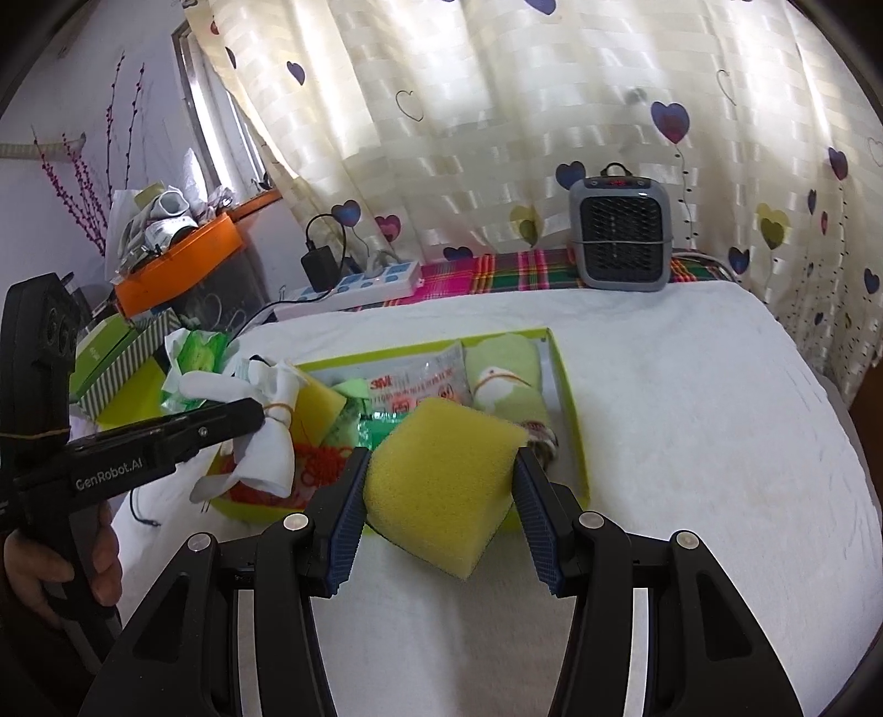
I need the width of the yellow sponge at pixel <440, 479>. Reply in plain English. In reality, the yellow sponge at pixel <440, 479> is 0.050 m wide.
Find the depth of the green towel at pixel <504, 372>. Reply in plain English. The green towel at pixel <504, 372> is at a depth of 0.216 m.
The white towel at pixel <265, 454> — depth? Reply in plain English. The camera sees the white towel at pixel <265, 454> at a depth of 0.162 m.
